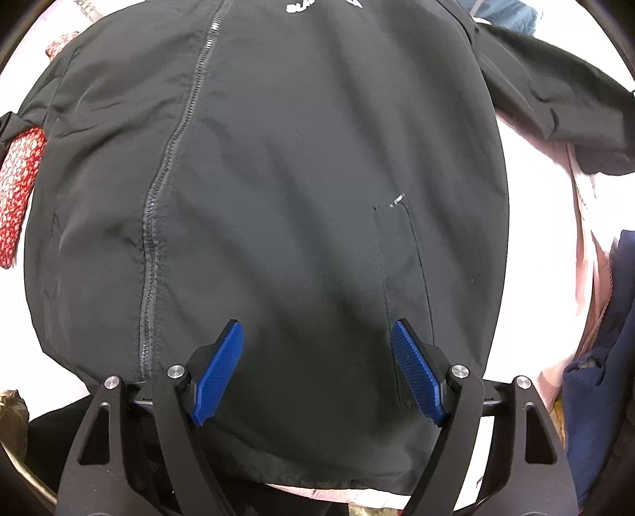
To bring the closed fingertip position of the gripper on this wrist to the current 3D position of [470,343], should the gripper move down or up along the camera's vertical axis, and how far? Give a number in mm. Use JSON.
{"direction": "down", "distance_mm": 29}

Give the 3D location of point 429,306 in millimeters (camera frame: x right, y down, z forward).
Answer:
(88, 34, 178)

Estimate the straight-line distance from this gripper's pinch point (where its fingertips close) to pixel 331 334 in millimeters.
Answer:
66

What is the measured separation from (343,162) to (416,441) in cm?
26.8

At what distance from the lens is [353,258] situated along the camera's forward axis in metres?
0.187

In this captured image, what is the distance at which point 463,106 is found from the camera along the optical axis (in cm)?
14.4

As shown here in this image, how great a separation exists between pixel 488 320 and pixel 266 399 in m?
0.204

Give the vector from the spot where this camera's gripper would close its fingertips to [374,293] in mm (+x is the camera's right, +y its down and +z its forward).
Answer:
(43, -13, 56)

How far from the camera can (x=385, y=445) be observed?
0.601 ft

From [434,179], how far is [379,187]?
0.047 metres

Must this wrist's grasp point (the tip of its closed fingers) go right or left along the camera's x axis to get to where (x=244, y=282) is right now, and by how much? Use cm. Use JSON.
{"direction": "left", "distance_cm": 6.2}

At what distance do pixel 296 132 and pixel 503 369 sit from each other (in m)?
0.307

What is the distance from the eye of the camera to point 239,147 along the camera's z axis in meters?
0.202

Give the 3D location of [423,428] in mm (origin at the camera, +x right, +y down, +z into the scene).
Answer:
(102, 159, 181)

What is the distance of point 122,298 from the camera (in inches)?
8.41

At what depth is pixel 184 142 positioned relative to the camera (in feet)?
0.695

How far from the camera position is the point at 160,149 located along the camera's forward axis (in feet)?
0.703

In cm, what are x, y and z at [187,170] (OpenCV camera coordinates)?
(-13.0, -9.3, 20.9)

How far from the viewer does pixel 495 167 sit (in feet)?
0.475

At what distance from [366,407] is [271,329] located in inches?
4.30

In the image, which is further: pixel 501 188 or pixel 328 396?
pixel 328 396

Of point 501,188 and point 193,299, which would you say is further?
point 193,299

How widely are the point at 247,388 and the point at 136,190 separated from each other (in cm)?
24.2

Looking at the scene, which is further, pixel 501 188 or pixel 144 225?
pixel 144 225

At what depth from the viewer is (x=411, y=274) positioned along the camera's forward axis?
181mm
